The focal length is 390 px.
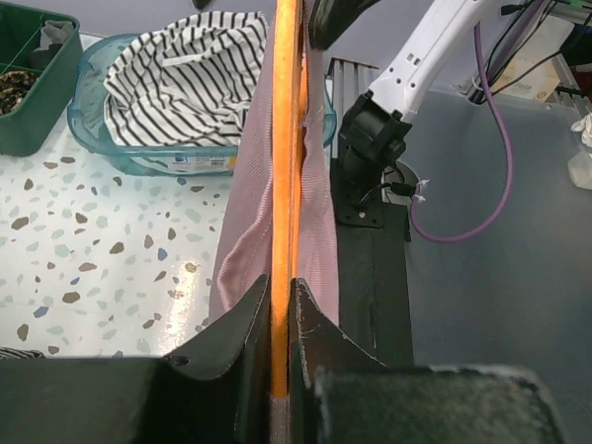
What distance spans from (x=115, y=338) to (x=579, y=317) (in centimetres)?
62.7

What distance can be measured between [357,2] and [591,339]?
0.604 meters

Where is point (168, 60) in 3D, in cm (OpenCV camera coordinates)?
(-20.3, -25.7, 61.4)

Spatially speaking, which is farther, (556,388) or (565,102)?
(565,102)

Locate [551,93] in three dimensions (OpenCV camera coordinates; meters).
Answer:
(0.556, -0.279, 0.815)

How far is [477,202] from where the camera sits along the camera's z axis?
633mm

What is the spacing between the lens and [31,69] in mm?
550

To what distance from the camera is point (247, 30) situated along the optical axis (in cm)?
58.8

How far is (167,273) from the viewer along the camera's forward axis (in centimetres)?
49.3

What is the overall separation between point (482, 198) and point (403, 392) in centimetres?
68.1

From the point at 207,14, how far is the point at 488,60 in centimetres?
52.1

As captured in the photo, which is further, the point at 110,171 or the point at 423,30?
the point at 110,171

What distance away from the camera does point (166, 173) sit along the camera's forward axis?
0.570 m

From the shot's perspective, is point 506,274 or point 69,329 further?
point 506,274

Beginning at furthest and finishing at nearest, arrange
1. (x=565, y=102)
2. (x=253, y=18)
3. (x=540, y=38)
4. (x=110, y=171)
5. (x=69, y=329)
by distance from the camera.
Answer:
(x=565, y=102) > (x=540, y=38) > (x=253, y=18) > (x=110, y=171) > (x=69, y=329)

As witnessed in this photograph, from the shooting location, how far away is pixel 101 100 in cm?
58.2

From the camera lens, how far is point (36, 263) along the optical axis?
1.552 feet

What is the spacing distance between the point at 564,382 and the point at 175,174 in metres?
0.602

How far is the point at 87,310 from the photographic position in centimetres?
45.3

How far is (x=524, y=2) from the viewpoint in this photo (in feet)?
2.057

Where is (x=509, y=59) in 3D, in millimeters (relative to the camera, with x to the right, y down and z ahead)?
(401, -305, 707)

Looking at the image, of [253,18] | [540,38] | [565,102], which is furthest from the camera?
[565,102]

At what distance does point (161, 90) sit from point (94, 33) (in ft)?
0.881
